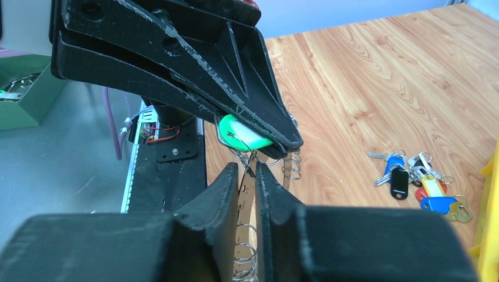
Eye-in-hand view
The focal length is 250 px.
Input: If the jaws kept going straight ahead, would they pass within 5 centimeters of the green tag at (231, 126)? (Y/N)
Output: Y
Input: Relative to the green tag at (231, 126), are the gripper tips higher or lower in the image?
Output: lower
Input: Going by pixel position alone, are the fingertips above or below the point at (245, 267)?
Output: above
